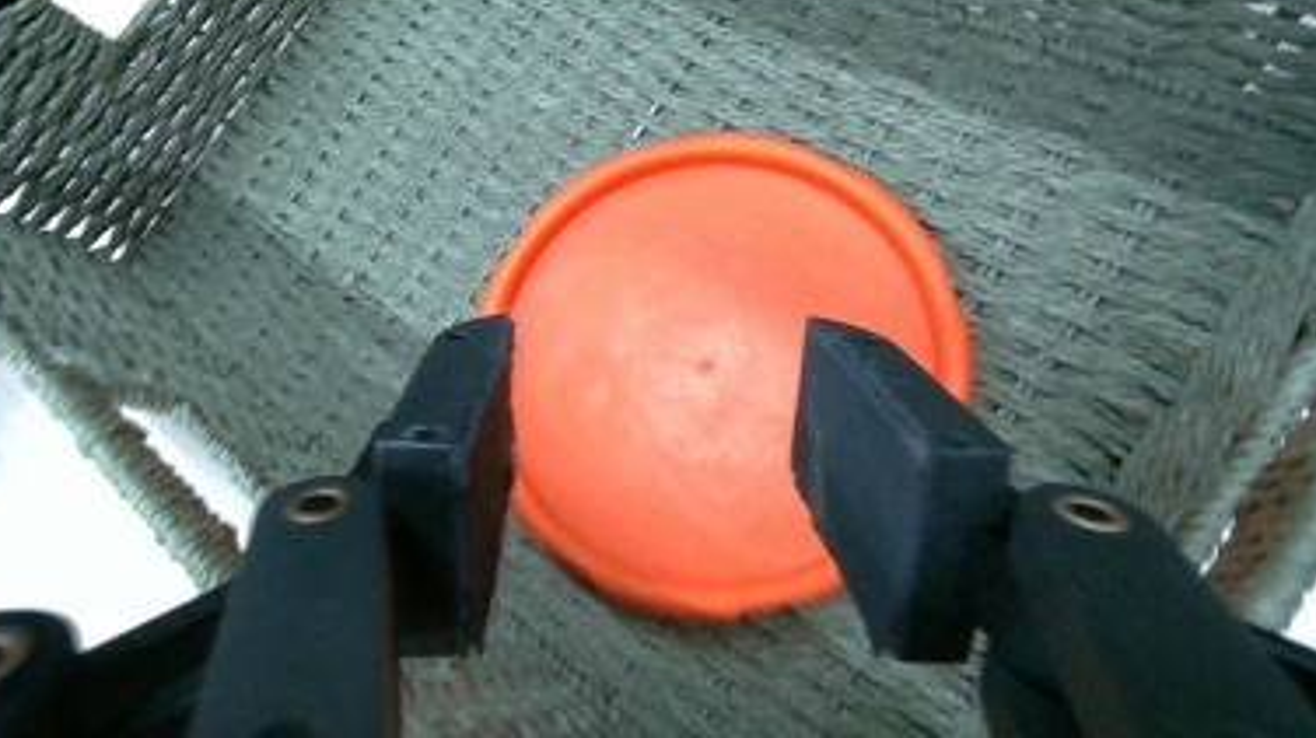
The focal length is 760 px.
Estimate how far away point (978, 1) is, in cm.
24.4
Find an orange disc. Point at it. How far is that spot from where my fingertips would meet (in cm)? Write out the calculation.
Where the fingertips would meet: at (639, 362), depth ≈ 11.2 cm
Orange disc: at (726, 362), depth ≈ 23.1 cm
Forward = object depth - fingertip depth = 23.1 - 11.2 = 11.9 cm
Right of the fingertips ≈ 3.5 cm
Down from the fingertips ≈ 0.7 cm
Straight-line distance = √(forward² + right² + down²) = √(11.9² + 3.5² + 0.7²) = 12.4 cm
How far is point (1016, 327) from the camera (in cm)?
22.6
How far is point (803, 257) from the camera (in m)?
0.233
